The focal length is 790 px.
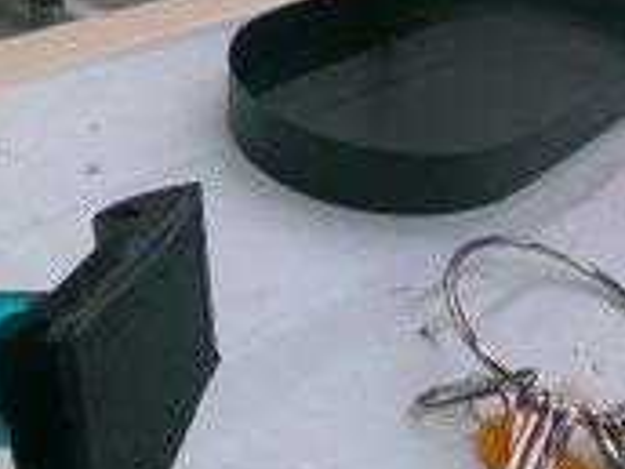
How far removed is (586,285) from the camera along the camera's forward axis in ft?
0.96

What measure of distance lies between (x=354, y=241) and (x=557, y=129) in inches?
4.27

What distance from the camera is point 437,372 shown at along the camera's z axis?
25.4 centimetres

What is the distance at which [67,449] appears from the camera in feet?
0.25

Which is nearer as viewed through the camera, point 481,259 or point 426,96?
point 481,259

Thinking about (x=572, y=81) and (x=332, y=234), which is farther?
(x=572, y=81)

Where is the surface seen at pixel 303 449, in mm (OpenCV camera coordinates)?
(-2, 62, 229)

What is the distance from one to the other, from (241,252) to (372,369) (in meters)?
0.07

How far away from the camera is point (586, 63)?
0.45 meters

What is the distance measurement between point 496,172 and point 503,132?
2.59 inches

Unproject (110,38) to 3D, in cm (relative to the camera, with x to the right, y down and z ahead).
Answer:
(-10.6, -10.5, 43.7)

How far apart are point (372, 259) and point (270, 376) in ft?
0.22

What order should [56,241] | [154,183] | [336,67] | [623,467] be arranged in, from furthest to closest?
[336,67] → [154,183] → [56,241] → [623,467]

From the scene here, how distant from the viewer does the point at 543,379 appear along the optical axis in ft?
0.83

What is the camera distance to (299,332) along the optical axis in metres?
0.27

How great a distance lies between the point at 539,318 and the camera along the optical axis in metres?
0.28

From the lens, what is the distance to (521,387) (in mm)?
237

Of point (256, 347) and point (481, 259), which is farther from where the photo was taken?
point (481, 259)

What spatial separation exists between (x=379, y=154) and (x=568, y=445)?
130 mm

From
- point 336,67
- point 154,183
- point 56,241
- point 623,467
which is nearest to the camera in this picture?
point 623,467

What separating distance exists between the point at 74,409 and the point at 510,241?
0.833ft

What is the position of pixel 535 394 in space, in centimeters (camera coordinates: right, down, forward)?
(6.6, 4.7, 22.5)

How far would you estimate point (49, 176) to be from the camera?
1.078 ft
